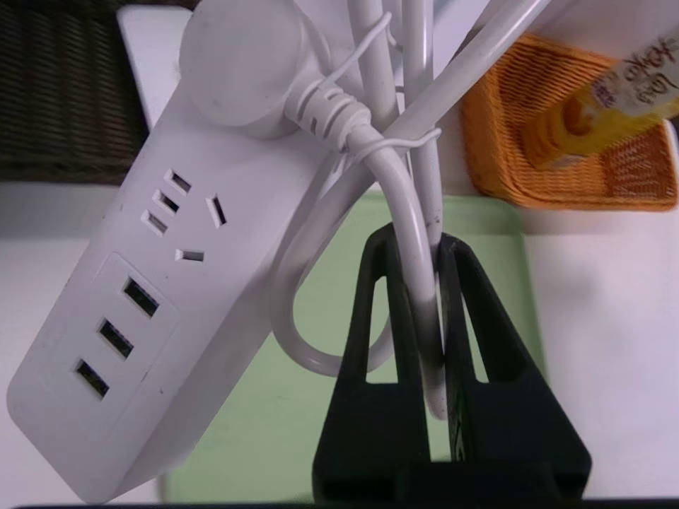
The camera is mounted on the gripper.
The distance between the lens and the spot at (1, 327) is 336 millimeters.
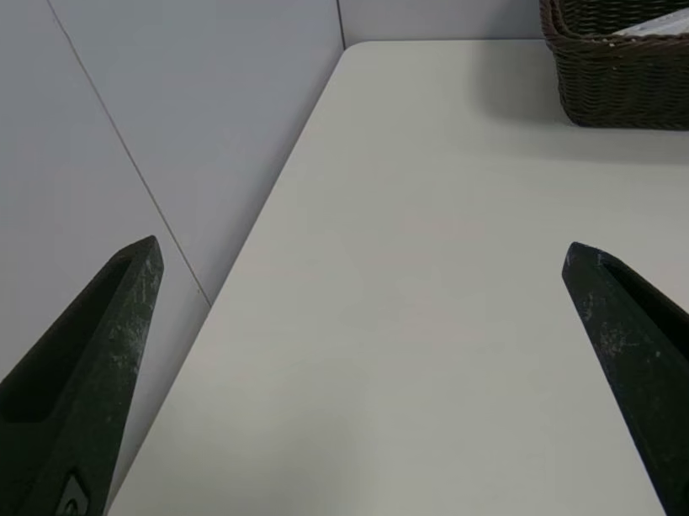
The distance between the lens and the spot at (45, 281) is 282 millimeters.
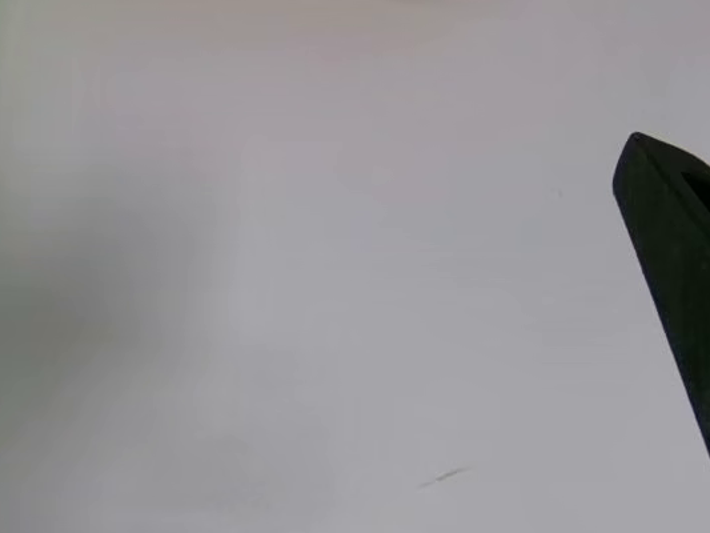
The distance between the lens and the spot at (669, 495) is 370 millimeters.
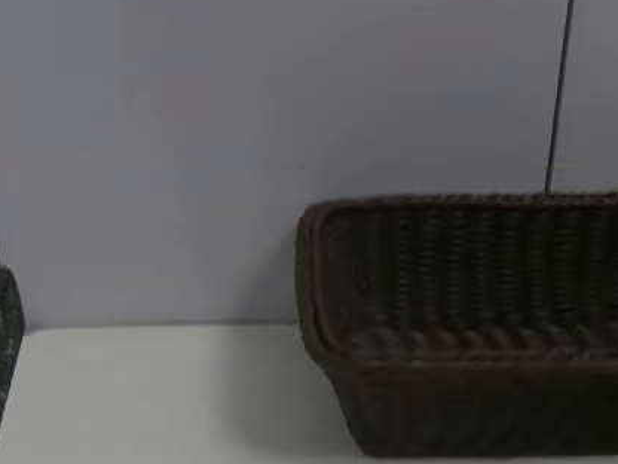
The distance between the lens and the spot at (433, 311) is 703 millimeters.
